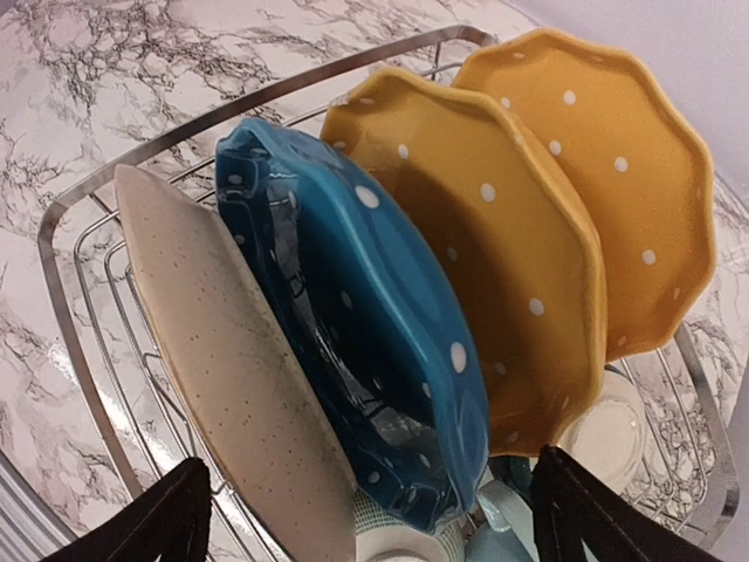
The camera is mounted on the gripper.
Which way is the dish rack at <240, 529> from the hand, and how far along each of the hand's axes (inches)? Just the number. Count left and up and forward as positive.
3.6, -7.2, 3.1
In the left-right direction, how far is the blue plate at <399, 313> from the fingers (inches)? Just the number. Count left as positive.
-0.3
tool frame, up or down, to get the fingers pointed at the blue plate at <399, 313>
up
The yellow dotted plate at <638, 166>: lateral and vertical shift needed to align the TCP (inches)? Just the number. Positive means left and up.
-5.2, 2.6
